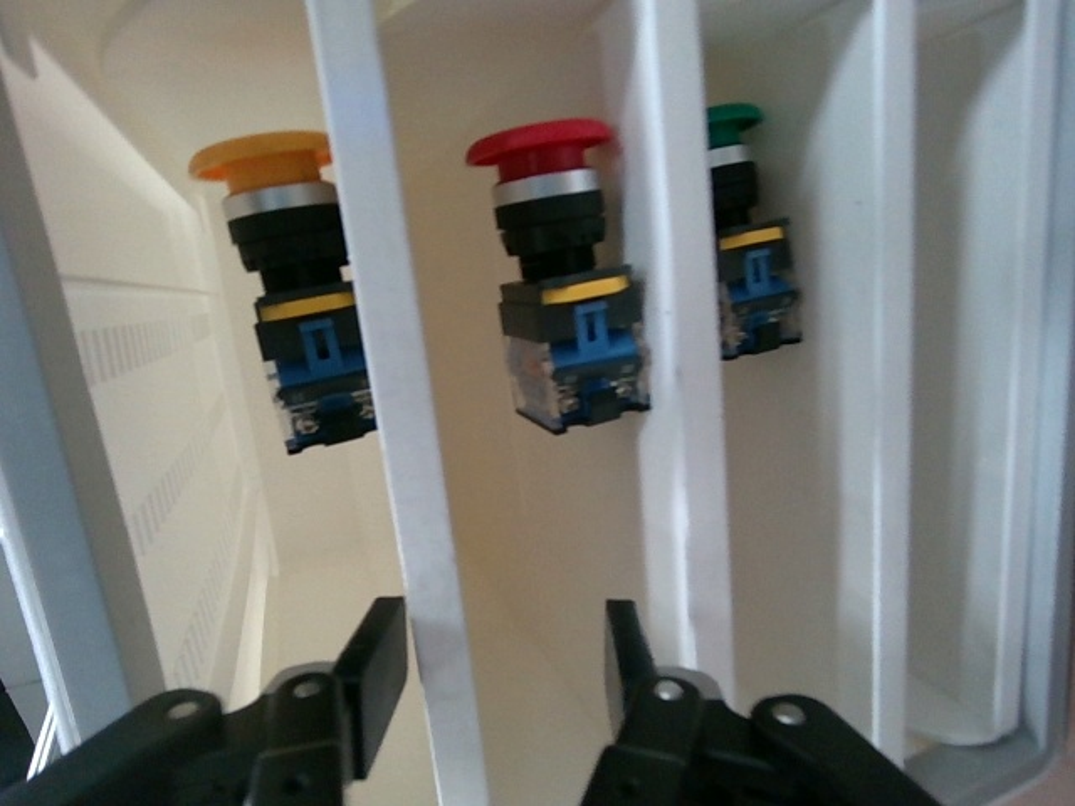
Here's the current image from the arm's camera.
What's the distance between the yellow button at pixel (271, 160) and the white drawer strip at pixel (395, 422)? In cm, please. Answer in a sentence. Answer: The 3D distance between the yellow button at pixel (271, 160) and the white drawer strip at pixel (395, 422) comes to 7.7 centimeters.
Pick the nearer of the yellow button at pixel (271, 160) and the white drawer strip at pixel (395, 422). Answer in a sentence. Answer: From the camera's viewpoint, the closer of the yellow button at pixel (271, 160) and the white drawer strip at pixel (395, 422) is the white drawer strip.
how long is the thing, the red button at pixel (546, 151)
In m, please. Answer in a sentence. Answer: The real-world length of the red button at pixel (546, 151) comes to approximately 0.038 meters.
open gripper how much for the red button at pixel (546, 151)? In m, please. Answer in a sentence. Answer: A grasp on the red button at pixel (546, 151) requires a jaw opening of about 0.012 meters.
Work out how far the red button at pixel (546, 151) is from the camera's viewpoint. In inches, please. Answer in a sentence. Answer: Along the camera's viewing axis, the red button at pixel (546, 151) is 6.3 inches out.
